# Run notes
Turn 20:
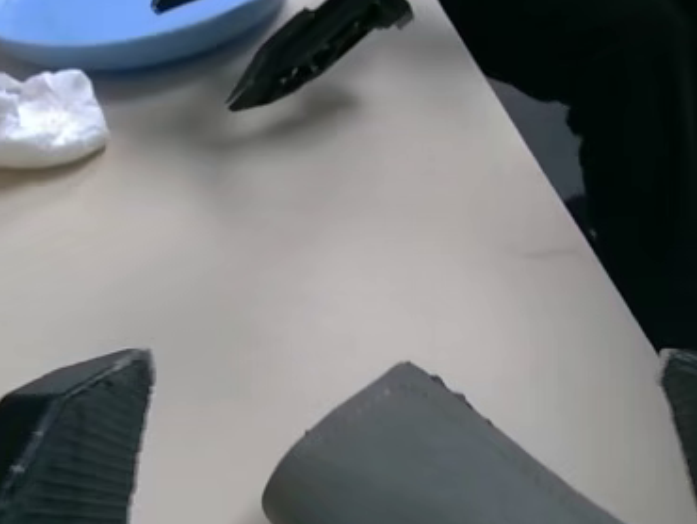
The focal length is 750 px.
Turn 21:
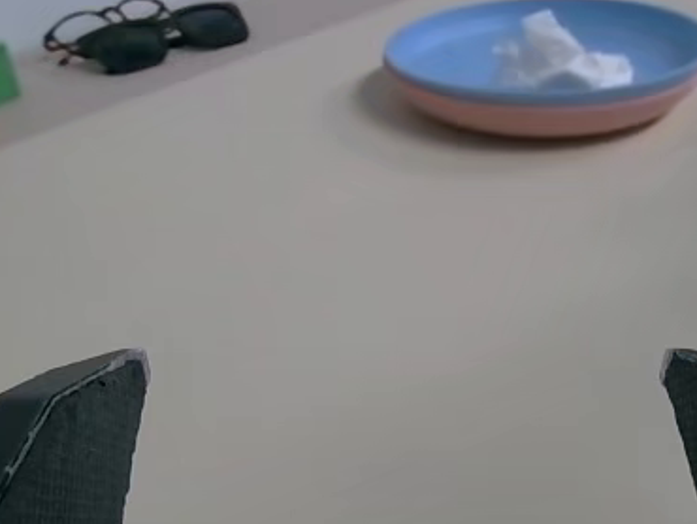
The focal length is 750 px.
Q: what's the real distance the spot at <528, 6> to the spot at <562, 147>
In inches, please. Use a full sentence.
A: Taking depth into account, the spot at <528, 6> and the spot at <562, 147> are 7.6 in apart.
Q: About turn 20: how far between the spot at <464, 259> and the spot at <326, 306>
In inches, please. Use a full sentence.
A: The segment joining the spot at <464, 259> and the spot at <326, 306> has a length of 2.1 in.
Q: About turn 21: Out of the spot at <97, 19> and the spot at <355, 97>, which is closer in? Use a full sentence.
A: Measured from the camera, the closer of the spot at <97, 19> and the spot at <355, 97> is the spot at <355, 97>.
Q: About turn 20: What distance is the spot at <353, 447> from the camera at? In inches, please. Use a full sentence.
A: Along the camera's viewing axis, the spot at <353, 447> is 7.2 in out.
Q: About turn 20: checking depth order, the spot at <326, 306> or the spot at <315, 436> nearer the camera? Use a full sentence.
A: Between the spot at <326, 306> and the spot at <315, 436>, the one closer to the camera is the spot at <315, 436>.
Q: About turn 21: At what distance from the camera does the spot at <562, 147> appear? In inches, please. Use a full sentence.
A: From the lens, the spot at <562, 147> is about 15.8 in away.
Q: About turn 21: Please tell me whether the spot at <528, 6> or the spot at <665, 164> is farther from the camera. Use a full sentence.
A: Measured from the camera, the farther of the spot at <528, 6> and the spot at <665, 164> is the spot at <528, 6>.
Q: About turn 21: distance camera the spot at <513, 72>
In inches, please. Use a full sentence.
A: The z-distance from the camera to the spot at <513, 72> is 18.6 in.
